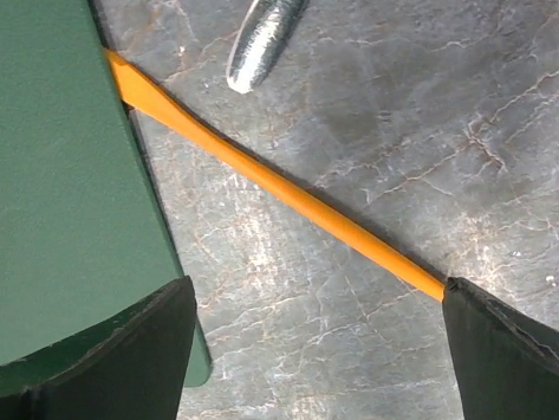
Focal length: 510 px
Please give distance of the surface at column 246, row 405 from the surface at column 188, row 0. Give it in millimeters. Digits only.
180

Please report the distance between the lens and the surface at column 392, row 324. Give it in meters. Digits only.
0.209

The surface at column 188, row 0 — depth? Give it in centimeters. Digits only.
18.1

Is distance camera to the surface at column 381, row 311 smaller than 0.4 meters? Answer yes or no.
yes

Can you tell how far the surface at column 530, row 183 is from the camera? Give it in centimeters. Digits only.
17.3

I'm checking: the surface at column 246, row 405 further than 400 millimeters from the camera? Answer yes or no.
no

